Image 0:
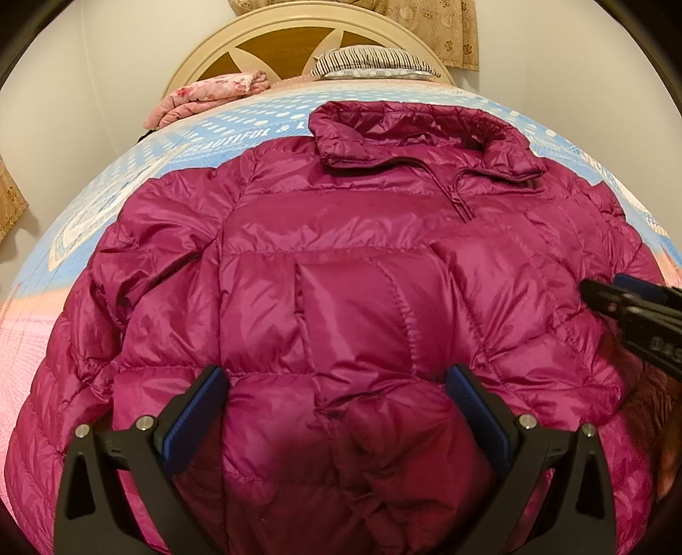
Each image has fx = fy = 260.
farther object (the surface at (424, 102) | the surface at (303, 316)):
surface at (424, 102)
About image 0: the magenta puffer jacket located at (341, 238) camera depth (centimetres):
13.3
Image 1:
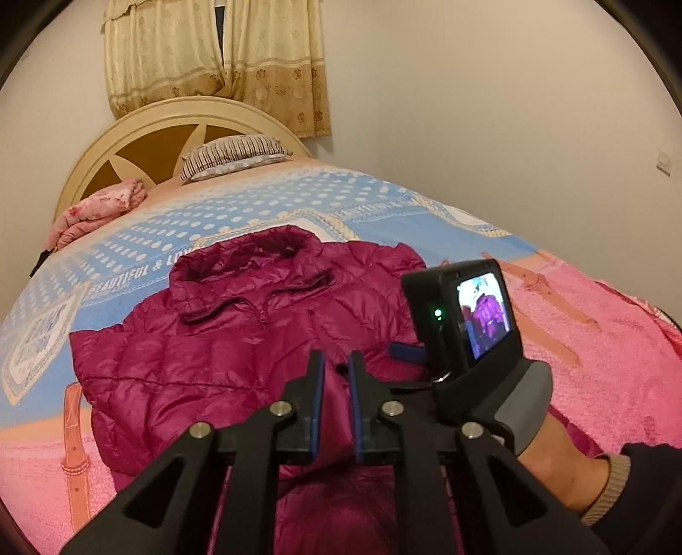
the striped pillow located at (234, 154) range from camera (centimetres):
116.1
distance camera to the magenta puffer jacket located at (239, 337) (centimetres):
27.0
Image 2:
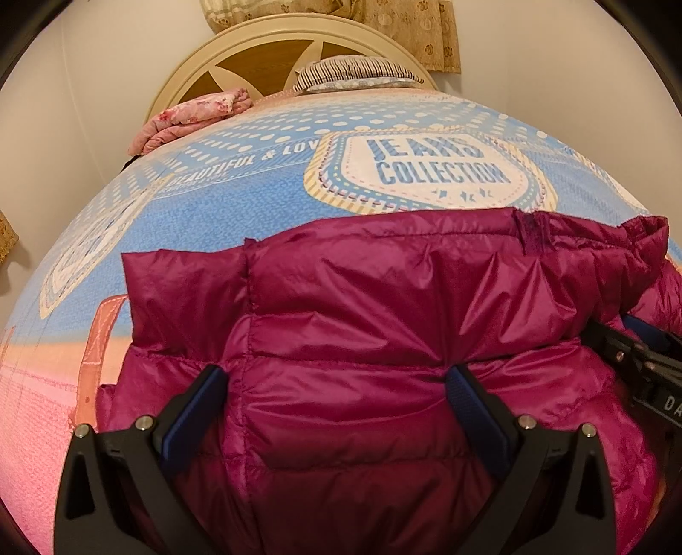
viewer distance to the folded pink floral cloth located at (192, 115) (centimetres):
75.9
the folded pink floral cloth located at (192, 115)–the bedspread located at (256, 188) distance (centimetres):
88.8
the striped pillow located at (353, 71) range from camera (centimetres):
88.1
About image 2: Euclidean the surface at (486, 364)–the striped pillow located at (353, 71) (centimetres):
130.7
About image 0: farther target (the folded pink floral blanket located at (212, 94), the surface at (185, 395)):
folded pink floral blanket located at (212, 94)
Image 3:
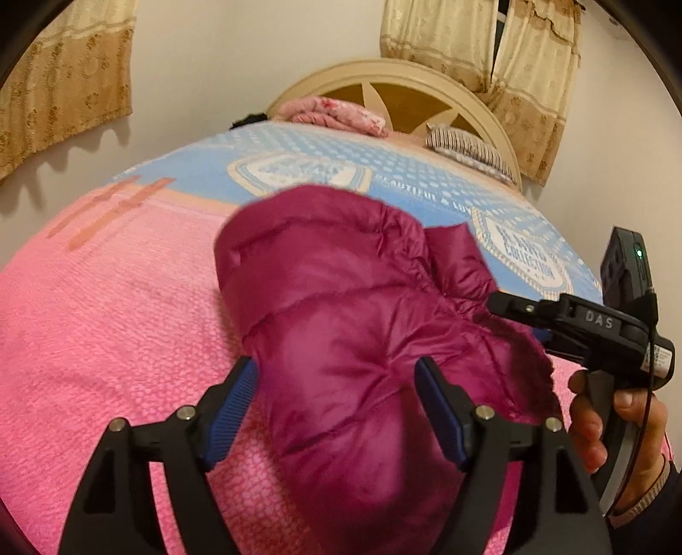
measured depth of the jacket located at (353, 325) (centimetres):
12.7
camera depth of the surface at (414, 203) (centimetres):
50.9
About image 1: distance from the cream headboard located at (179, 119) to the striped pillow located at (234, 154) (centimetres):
48.4
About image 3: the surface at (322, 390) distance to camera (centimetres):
10.6
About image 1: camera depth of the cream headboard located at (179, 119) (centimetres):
108.0
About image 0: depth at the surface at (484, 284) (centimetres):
10.7
